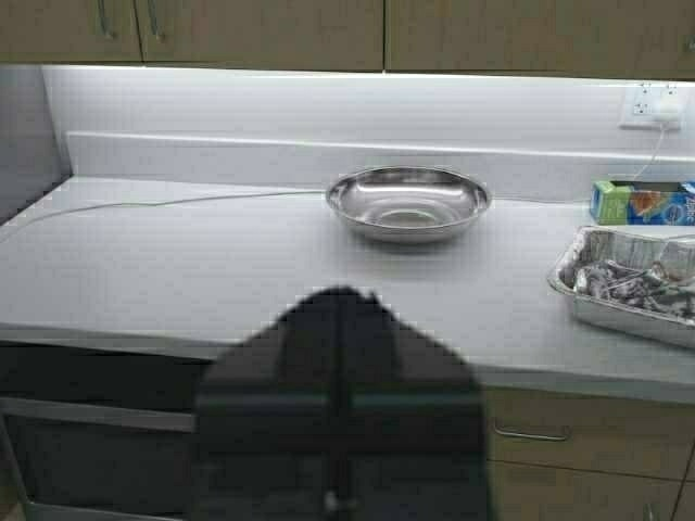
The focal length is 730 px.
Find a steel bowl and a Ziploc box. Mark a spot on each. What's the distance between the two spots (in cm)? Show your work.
Steel bowl: at (411, 205), depth: about 126.3 cm
Ziploc box: at (619, 201), depth: about 120.9 cm
Gap across the image: about 34.0 cm
Depth gap = 126.3 - 120.9 = 5.4 cm
Straight-line distance = sqrt(gap across the image^2 + depth gap^2) = sqrt(34.0^2 + 5.4^2) = 34.4 cm
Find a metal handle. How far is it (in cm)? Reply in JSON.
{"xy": [501, 431], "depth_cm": 93.5}
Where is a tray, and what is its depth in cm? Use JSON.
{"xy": [635, 252], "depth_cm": 106.5}
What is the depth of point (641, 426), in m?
0.90
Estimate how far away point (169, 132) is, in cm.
135.9
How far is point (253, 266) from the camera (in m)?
1.10
